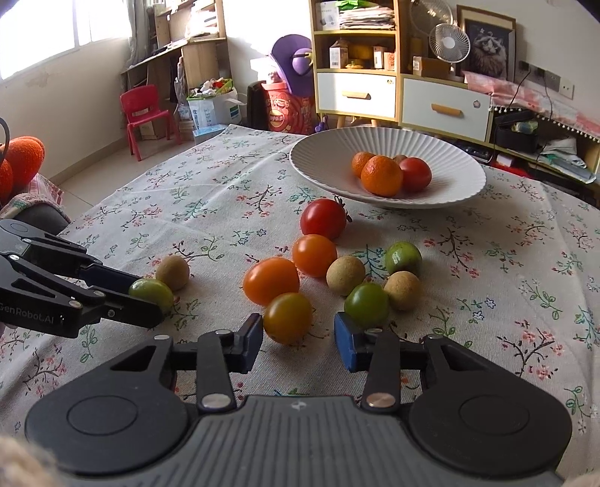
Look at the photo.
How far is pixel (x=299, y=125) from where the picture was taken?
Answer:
1327 millimetres
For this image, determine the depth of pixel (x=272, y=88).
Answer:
1216 millimetres
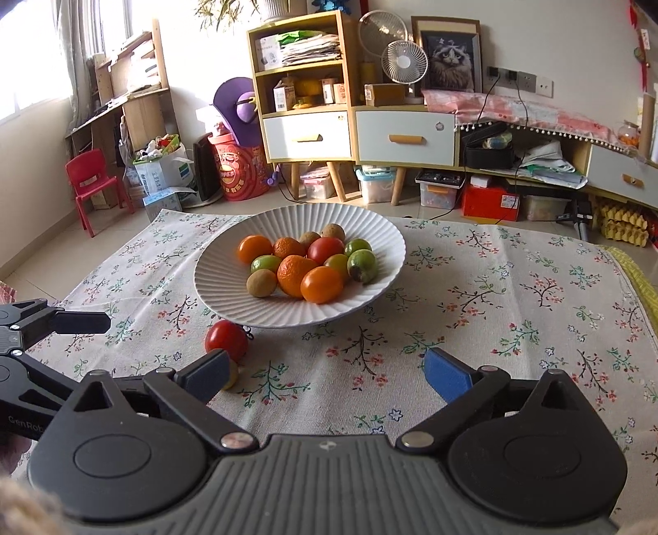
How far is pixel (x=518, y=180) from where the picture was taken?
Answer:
897 millimetres
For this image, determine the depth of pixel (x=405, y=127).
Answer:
949 millimetres
